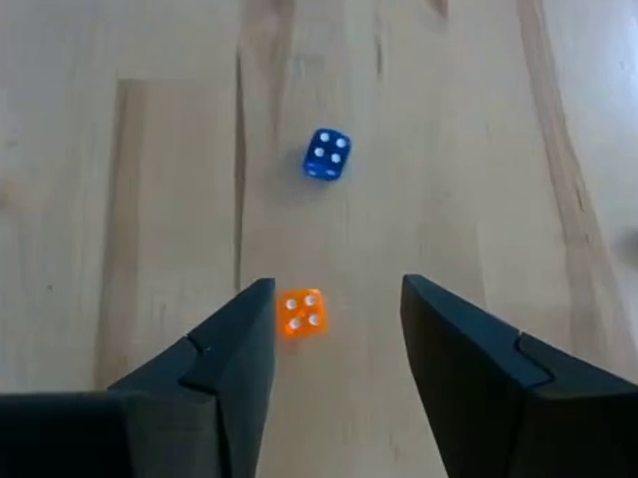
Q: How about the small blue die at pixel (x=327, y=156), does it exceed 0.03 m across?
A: No.
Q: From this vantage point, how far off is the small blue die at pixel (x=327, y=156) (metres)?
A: Approx. 0.153 m.
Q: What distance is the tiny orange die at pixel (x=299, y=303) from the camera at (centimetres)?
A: Approx. 14.7 cm.
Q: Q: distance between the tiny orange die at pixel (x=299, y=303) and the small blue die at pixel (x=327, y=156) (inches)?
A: Approx. 2.0 in.
